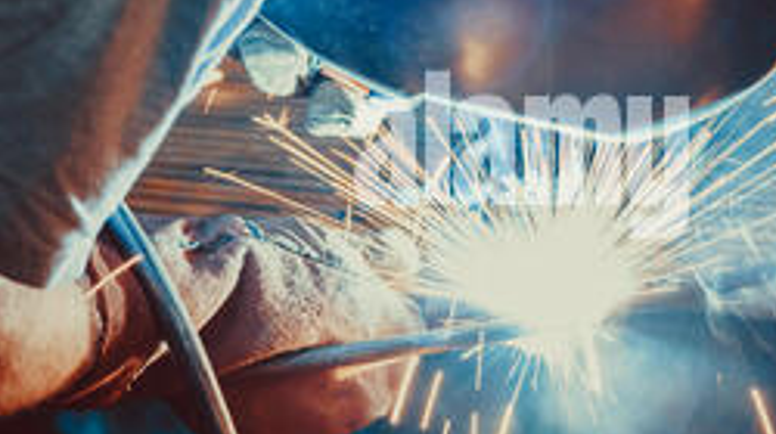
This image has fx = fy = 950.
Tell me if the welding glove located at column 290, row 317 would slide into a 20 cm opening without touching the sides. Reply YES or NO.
YES.
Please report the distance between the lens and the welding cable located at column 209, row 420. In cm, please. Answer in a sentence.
The welding cable located at column 209, row 420 lies at roughly 44.6 cm from the camera.
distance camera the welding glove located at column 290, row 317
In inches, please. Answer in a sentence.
From the viewpoint of this photo, the welding glove located at column 290, row 317 is 21.0 in away.
